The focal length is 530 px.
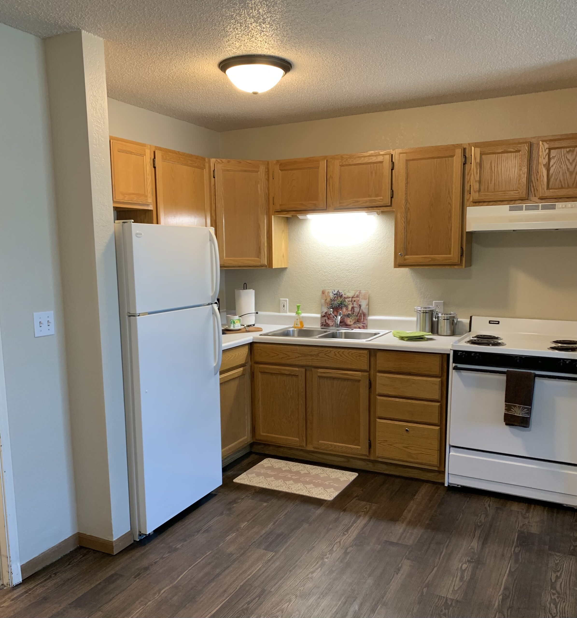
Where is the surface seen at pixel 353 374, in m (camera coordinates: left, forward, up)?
(-0.43, 3.48, -0.43)

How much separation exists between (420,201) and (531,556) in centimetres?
214

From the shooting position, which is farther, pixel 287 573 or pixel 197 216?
pixel 197 216

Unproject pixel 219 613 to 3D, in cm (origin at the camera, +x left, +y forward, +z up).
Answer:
(28, 216, -123)

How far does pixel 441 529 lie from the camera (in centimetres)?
279

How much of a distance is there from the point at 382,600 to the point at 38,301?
2014 millimetres

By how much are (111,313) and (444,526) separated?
2.04 metres

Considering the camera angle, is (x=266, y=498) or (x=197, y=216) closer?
(x=266, y=498)

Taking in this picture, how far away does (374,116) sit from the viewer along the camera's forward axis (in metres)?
3.90

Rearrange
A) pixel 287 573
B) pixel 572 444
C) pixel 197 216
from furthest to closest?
pixel 197 216
pixel 572 444
pixel 287 573

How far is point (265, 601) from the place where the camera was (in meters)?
2.22

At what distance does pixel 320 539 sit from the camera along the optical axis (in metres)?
2.70

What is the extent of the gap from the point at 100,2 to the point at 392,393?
258cm

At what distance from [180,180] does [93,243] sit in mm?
1283

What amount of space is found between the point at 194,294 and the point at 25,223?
3.00 feet

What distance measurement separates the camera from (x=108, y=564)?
252 cm

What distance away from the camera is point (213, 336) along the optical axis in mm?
3115

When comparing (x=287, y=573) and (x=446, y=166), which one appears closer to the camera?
(x=287, y=573)

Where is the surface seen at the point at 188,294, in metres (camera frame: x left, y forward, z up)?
(0.54, 2.90, 0.08)

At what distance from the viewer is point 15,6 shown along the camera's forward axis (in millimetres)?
2148

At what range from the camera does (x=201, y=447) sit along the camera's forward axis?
3080mm

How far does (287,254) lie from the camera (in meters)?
4.34

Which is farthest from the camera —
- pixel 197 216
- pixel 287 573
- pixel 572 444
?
pixel 197 216
